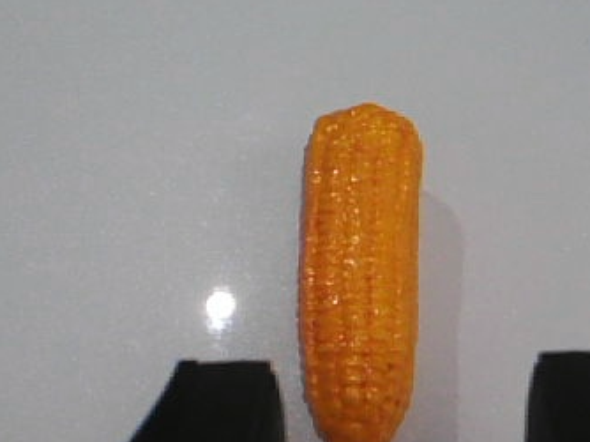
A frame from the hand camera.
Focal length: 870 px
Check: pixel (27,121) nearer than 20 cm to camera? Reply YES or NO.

NO

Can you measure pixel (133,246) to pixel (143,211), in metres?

Approximately 0.017 m.

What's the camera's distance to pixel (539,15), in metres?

0.401 m.

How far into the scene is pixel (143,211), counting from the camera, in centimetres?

About 37.8 cm.

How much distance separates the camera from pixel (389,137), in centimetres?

I'd estimate 32.4 cm.

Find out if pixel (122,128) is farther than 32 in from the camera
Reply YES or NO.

NO

